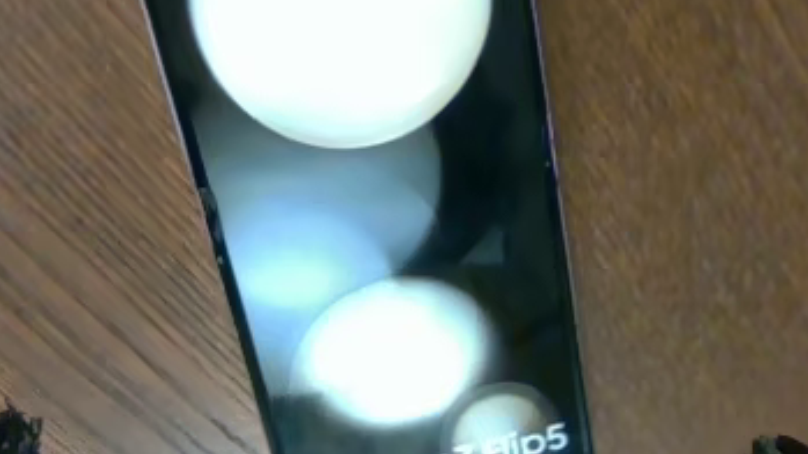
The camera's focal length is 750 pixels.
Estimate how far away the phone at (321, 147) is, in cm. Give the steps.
True size ≈ 7.1 cm
Endpoints: (193, 166), (546, 116)
Apparent size = √((546 - 193)² + (166 - 116)²) = 357 px
Depth = focal length · true size / apparent size = 750 · 7.1 / 357 = 14.9 cm
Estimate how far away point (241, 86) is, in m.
0.14
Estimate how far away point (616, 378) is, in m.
0.18
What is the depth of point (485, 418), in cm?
16.7
